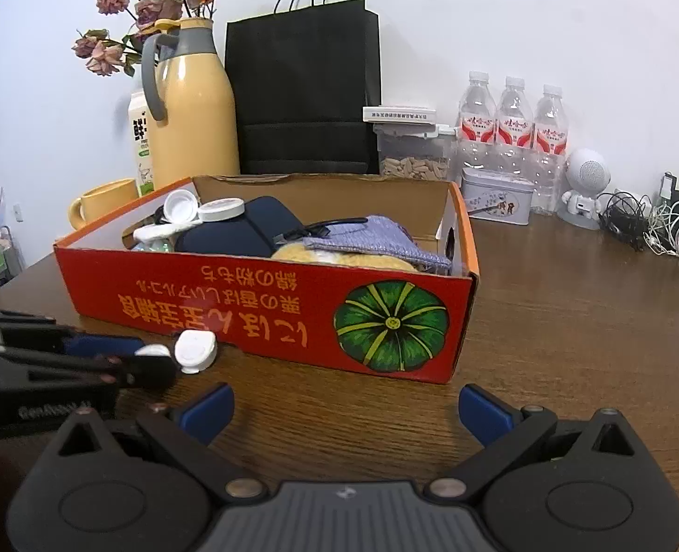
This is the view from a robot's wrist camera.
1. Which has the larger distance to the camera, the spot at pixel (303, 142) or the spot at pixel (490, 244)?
The spot at pixel (303, 142) sits farther back.
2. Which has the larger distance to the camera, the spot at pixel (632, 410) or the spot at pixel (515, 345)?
The spot at pixel (515, 345) sits farther back.
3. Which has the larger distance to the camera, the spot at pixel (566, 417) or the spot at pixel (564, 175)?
The spot at pixel (564, 175) sits farther back.
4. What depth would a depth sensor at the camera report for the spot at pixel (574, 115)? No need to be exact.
46 centimetres from the camera.
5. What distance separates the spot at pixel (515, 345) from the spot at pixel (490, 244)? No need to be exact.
~19 centimetres
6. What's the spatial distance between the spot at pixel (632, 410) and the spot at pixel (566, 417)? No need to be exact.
Somewhere around 6 centimetres.
